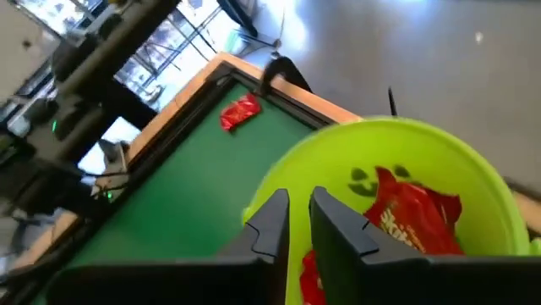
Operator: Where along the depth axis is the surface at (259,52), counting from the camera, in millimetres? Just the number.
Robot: 2323
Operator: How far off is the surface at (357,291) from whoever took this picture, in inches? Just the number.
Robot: 2.4
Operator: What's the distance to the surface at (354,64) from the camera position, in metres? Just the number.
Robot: 1.679
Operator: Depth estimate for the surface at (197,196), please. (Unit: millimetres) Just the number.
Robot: 421
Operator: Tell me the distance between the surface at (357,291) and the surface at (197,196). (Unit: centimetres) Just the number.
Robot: 38.8
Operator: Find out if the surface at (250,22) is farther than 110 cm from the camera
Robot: yes
